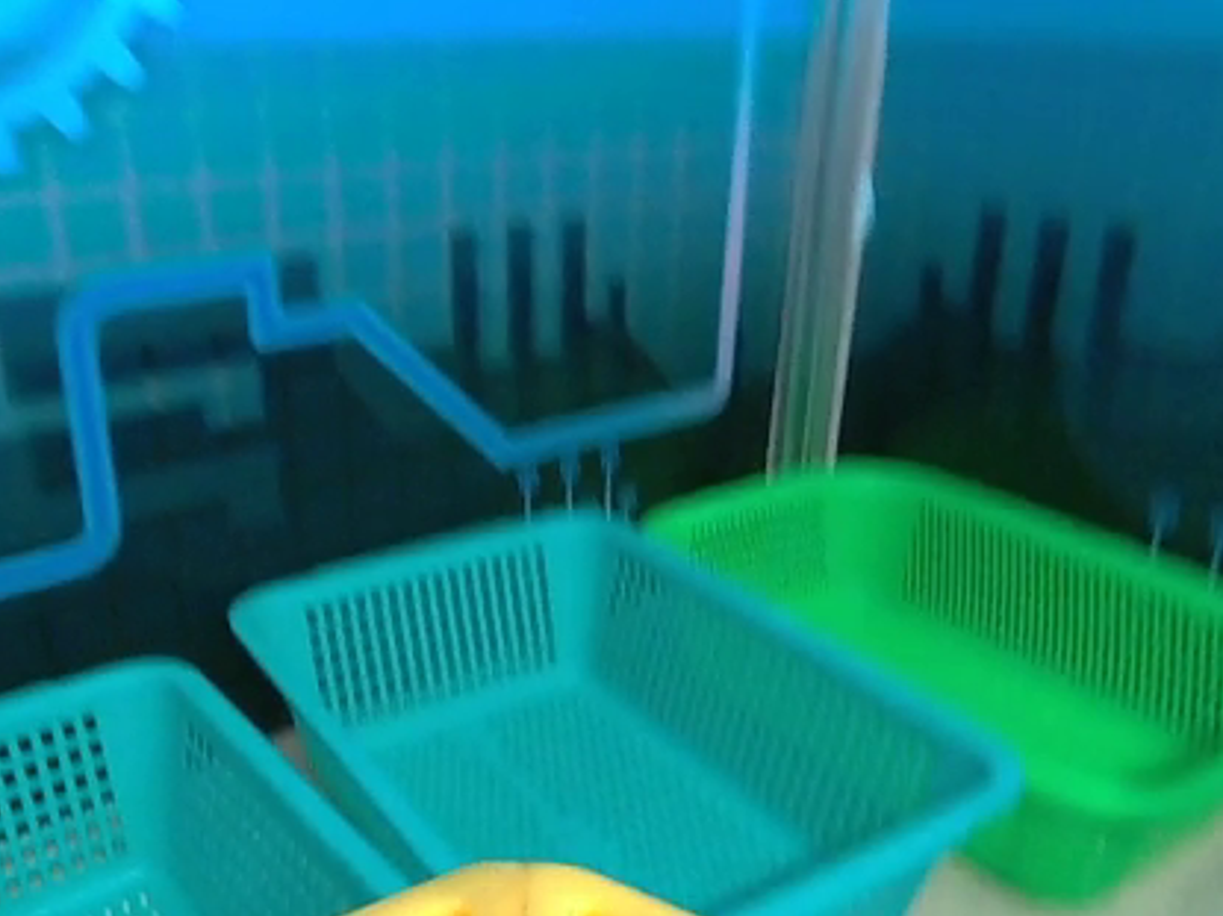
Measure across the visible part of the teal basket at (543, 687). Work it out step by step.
True size ≈ 37.7 cm
Edge pixels: (245, 643), (1012, 803)
Apparent size = sqrt((1012 - 245)^2 + (803 - 643)^2) = 784 px
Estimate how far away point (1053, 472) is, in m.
0.775
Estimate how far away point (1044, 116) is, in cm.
71.9
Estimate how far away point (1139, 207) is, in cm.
68.7
